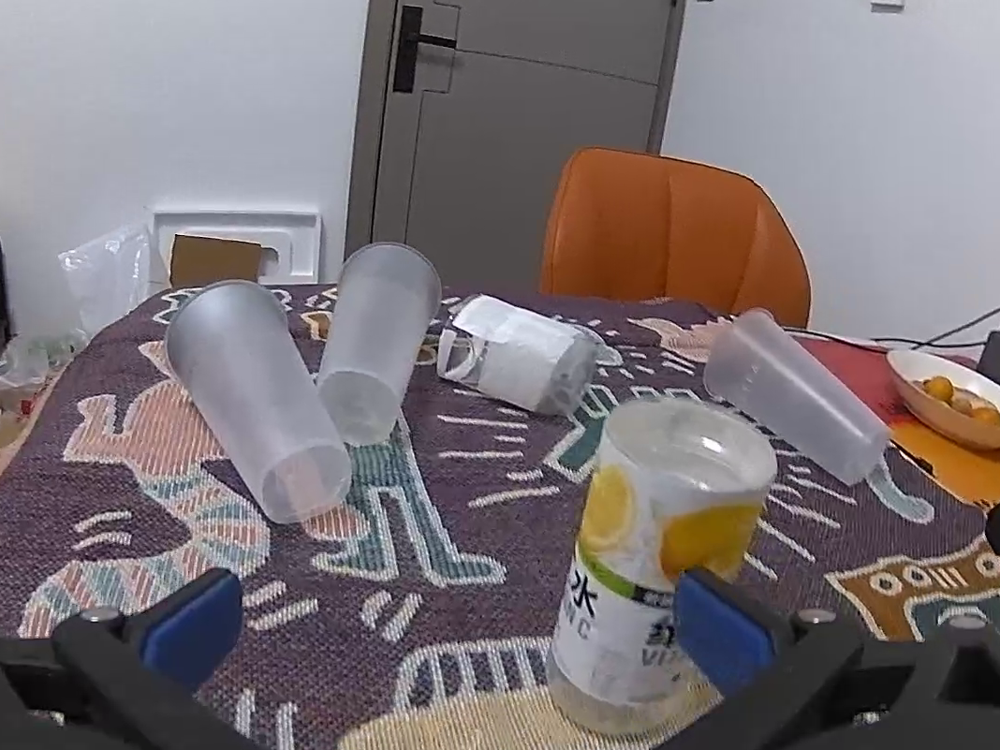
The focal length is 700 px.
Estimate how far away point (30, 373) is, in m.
1.47
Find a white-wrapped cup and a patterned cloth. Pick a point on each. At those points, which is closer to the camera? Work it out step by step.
White-wrapped cup: at (528, 361), depth ≈ 48.3 cm
Patterned cloth: at (399, 619), depth ≈ 31.3 cm
Comparison: 31.3 < 48.3
Closer: patterned cloth
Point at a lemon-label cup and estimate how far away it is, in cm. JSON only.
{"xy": [680, 484], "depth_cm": 20.6}
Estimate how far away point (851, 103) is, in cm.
115.3
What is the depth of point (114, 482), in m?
0.36
